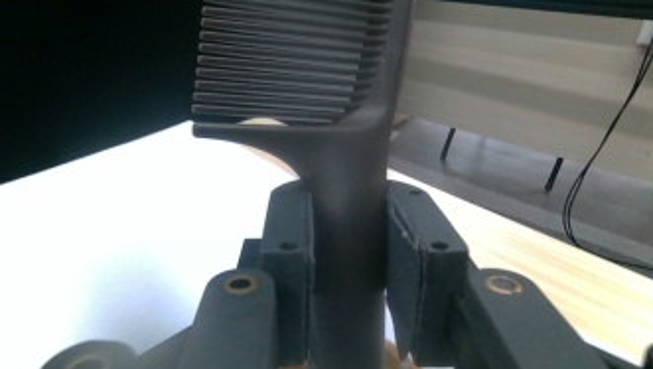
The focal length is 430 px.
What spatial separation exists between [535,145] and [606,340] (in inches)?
46.92

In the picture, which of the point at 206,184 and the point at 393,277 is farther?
the point at 206,184

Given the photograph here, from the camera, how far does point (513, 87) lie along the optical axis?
1.305m

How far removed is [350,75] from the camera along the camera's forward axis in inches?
3.56

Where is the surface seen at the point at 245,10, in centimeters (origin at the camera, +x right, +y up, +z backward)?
(-1.7, 3.6, -8.8)

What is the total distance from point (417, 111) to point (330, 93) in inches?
61.21

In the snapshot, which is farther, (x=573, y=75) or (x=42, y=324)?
(x=573, y=75)

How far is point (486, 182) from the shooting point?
168.5 cm

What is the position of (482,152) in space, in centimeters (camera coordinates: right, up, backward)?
(67.5, 13.6, -189.3)

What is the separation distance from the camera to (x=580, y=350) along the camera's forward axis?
0.179 ft

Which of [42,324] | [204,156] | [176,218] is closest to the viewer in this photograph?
[42,324]

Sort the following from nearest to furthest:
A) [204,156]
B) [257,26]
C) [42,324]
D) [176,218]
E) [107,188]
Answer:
[257,26], [42,324], [176,218], [107,188], [204,156]

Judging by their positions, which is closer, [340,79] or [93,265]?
[340,79]

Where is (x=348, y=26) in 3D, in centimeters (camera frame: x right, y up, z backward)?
(0.4, 3.2, -8.9)

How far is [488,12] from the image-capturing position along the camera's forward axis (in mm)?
1270

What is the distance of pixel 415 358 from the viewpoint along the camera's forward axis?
0.078 m

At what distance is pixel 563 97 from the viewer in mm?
1219

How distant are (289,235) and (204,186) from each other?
309 millimetres

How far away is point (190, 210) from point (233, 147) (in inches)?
4.46

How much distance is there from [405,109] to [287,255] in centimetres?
160.7

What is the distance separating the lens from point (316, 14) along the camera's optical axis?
0.289 ft

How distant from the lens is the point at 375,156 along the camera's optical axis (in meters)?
0.091

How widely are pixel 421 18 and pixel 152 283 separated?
1372 millimetres
